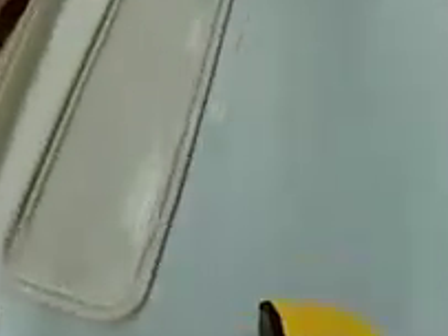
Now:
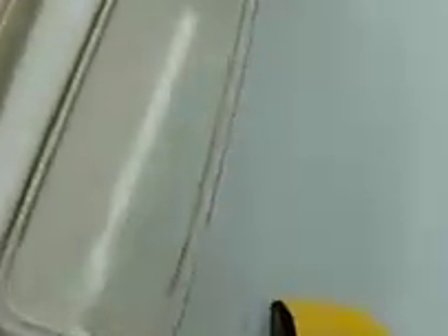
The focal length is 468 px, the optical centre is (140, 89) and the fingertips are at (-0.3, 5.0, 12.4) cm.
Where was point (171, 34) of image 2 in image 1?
[152, 60]
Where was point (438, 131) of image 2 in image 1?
[386, 135]
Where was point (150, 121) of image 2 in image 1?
[132, 132]
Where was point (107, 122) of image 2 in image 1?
[97, 132]
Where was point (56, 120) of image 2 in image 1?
[56, 132]
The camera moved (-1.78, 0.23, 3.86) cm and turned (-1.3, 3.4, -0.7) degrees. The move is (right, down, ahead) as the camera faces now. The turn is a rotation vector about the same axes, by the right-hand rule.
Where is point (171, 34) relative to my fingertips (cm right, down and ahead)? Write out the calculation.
Match in image 1: (152, 60)
Lens distortion: small
With the camera's turn undone = (152, 60) rotated by (1.3, -3.4, 0.7) degrees = (125, 49)
Parallax in x = 125 - 171 = -46 px
Pixels from centre = 125 - 140 = -15 px
Depth = (focal length * move right - pixels from centre * move ahead) / parallax = (468 * (-1.78) - (-15) * 3.86) / (-46) = (-833.04 - (-57.9)) / (-46) = -775.14 / (-46) = 16.9 cm
Right of the camera = (x - centre x) * depth / focal length = (171 - 140) * 16.9 / 468 = 1.1 cm
Down from the camera = (y - centre y) * depth / focal length = (34 - 89) * 16.9 / 468 = -2.0 cm
From the fingertips = (right, down, depth) - fingertips = (1.1, -2.0, 16.9) - (-0.3, 5.0, 12.4) = (1.4, -7.0, 4.5) cm
Is that point where the fingertips would close? no
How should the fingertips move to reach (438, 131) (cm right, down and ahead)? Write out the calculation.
Match in image 1: (386, 135)
Lens distortion: too large to triangulate
Depth by eye ≈ 14.8 cm
Right of the camera ≈ 11.1 cm
Down from the camera ≈ 1.6 cm
From the fingertips = (right, down, depth) - fingertips = (11.1, 1.6, 14.8) - (-0.3, 5.0, 12.4) = (11.4, -3.4, 2.4) cm
Is that point where the fingertips would close? no
